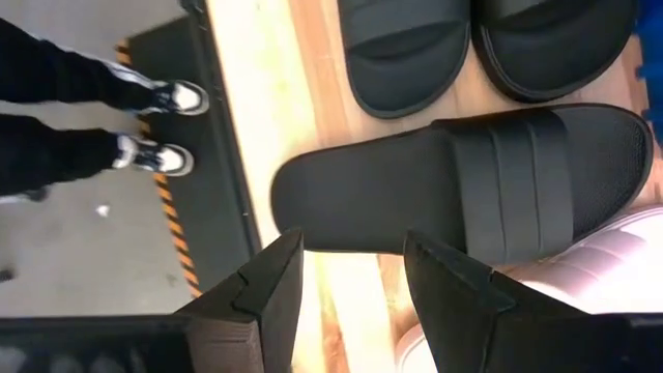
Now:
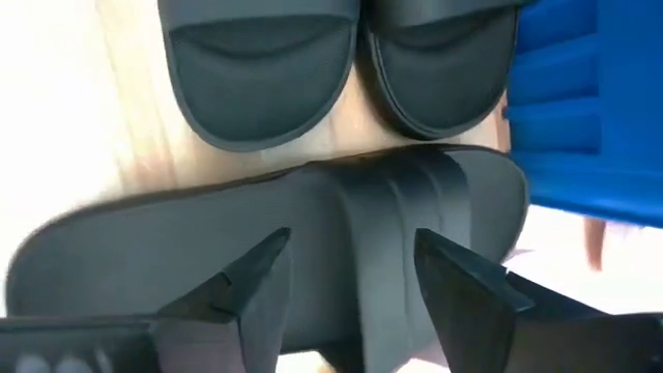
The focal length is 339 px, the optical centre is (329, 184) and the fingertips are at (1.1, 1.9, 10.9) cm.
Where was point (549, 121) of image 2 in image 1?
out of view
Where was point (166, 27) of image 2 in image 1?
[346, 48]
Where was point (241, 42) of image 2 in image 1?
[389, 49]
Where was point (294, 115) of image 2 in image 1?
[422, 93]
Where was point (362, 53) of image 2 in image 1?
[477, 41]
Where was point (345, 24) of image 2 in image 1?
[461, 23]
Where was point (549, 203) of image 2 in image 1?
out of view
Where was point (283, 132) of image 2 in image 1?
[414, 104]
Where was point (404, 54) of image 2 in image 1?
[514, 36]
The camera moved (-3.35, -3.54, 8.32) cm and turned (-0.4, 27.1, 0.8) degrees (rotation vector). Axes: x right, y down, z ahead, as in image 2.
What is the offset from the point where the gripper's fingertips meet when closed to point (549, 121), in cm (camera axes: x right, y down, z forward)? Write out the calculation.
Match in image 1: out of view, so can't triangulate
Depth by eye ~ 20.8 cm
Right of the camera ~ 13.7 cm
Down from the camera ~ -3.9 cm
Offset = (right, down, depth) - fingertips = (13.7, -3.9, 20.8) - (1.1, 1.9, 10.9) = (12.6, -5.8, 9.9) cm
Between the fingers? no
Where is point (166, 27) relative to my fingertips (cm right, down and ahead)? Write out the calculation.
Match in image 1: (346, 48)
Lens distortion: small
Corrected for the turn = (346, 48) rotated by (0.4, -27.1, -0.8) degrees = (174, 33)
Parallax in x = 174 - 166 = 8 px, too small to triangulate
Depth by eye ~ 13.4 cm
Right of the camera = (x - centre x) * depth / focal length = (166 - 329) * 13.4 / 339 = -6.4 cm
Down from the camera = (y - centre y) * depth / focal length = (27 - 184) * 13.4 / 339 = -6.2 cm
Offset = (right, down, depth) - fingertips = (-6.4, -6.2, 13.4) - (1.1, 1.9, 10.9) = (-7.5, -8.1, 2.5) cm
Between the fingers? no
